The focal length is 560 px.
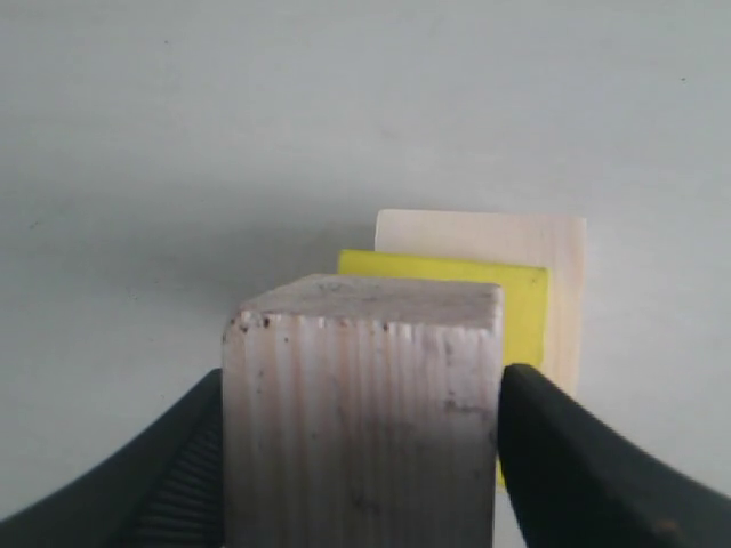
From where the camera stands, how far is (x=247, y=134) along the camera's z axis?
0.347 meters

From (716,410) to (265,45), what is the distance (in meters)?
0.310

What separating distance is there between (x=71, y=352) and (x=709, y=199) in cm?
38.7

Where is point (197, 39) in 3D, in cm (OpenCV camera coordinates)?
(-10.7, -13.6, 36.3)

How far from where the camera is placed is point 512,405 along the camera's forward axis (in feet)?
0.352

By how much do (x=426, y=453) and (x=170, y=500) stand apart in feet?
0.133

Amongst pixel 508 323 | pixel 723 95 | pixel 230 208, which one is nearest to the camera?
pixel 508 323

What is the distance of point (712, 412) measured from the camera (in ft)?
0.852

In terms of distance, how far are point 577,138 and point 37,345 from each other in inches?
14.52

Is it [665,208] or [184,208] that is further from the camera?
[184,208]

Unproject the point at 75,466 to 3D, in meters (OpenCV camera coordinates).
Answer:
(-0.189, 0.141, 0.374)

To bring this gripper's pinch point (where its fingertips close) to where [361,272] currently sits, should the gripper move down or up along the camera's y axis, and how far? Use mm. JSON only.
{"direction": "up", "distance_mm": 28}

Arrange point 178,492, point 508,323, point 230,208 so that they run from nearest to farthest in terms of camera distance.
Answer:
1. point 178,492
2. point 508,323
3. point 230,208

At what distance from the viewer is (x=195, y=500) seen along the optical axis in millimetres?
90

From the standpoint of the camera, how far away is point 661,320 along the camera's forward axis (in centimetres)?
26.8

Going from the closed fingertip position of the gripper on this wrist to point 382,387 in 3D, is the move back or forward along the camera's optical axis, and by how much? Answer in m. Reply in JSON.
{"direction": "back", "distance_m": 0.026}

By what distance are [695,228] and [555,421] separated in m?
0.218

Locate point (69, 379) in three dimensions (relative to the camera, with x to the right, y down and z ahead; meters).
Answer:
(-0.197, 0.085, 0.380)

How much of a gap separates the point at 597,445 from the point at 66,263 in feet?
1.261

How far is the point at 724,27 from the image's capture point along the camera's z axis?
26.7cm

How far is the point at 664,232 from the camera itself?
0.270m

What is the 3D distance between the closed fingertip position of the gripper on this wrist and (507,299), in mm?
54

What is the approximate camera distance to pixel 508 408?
0.359 ft

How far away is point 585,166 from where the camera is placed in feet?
0.929

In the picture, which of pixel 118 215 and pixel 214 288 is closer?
pixel 214 288

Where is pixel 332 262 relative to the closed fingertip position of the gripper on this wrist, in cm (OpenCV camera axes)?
(-1.9, -2.8, 20.4)
